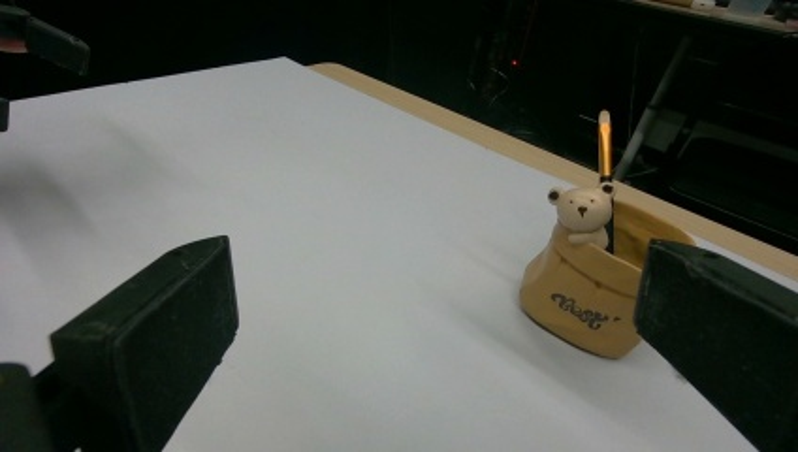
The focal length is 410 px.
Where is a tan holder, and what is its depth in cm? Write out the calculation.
Location: (580, 285)
Endpoints: (564, 338), (636, 209)
Span in the image = sqrt((636 - 564)**2 + (338 - 209)**2) = 148 px
True span ~ 9.4 cm
Distance from the camera = focal length * true span / span in the image = 410 * 9.4 / 148 = 26.0 cm
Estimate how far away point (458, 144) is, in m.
0.481
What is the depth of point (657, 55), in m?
1.462
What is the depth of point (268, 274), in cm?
28.9
